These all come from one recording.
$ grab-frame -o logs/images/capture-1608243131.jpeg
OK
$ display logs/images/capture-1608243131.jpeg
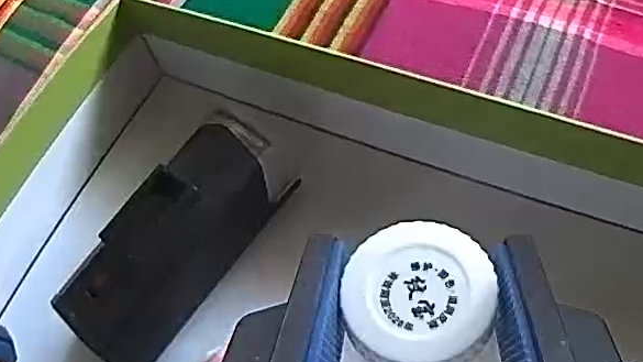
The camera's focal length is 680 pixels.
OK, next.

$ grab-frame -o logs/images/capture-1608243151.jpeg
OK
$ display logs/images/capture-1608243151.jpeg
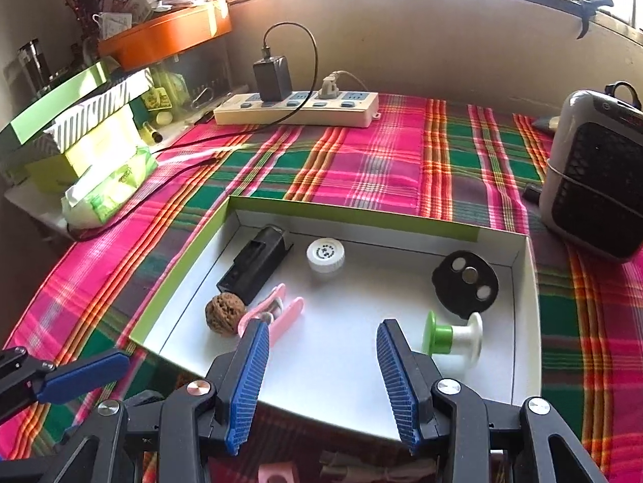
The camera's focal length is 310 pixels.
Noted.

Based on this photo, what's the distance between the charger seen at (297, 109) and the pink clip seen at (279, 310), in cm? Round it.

Approx. 30 cm

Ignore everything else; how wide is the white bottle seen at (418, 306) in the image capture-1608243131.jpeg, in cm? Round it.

Approx. 3 cm

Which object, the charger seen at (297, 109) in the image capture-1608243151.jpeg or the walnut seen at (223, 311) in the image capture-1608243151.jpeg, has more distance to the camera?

The charger

